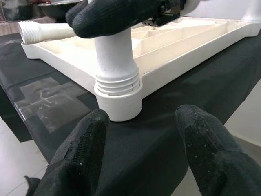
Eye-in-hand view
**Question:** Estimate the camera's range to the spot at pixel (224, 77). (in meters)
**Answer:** 0.261

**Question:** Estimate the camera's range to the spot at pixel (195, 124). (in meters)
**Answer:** 0.075

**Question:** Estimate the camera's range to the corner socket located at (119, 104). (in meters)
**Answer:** 0.164

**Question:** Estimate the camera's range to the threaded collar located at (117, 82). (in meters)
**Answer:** 0.151

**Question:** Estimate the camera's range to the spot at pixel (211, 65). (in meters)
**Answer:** 0.291

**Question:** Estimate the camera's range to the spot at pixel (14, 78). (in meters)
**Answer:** 0.289

